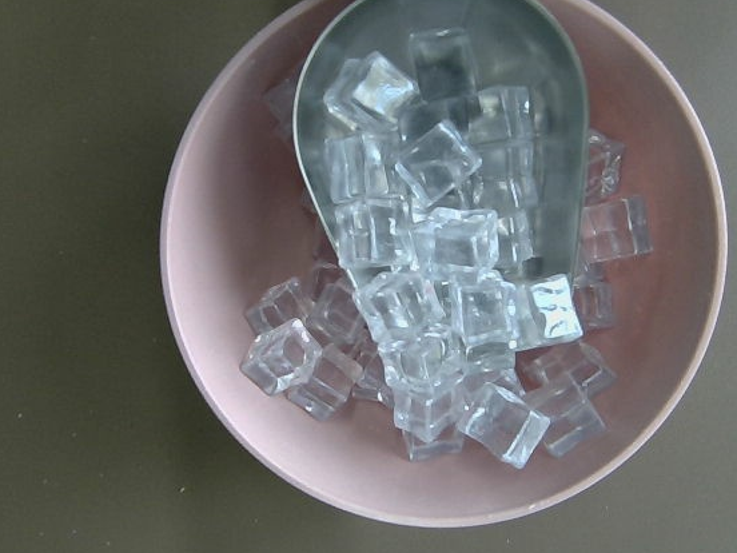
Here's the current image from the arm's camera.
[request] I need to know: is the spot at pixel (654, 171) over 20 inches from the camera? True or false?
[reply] false
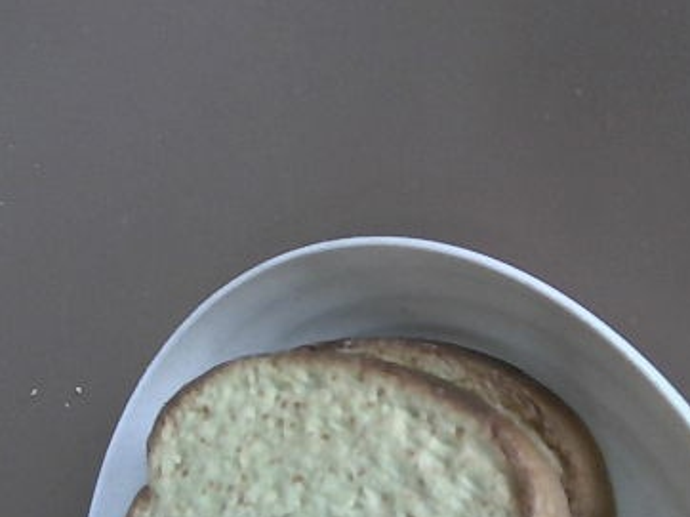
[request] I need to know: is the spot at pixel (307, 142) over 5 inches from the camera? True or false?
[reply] true
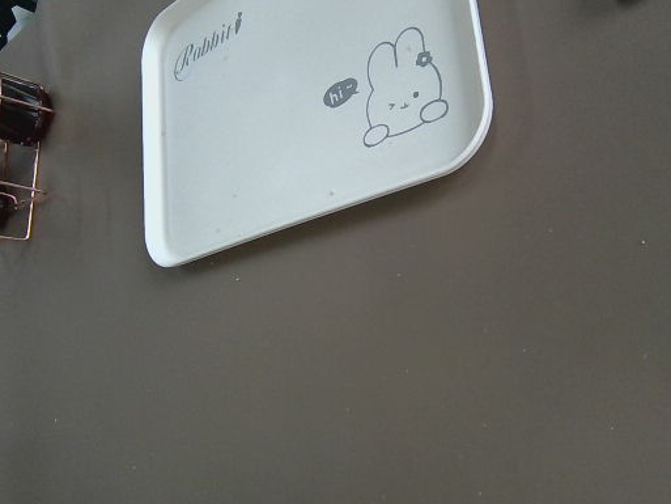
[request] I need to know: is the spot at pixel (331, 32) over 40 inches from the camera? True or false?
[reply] false
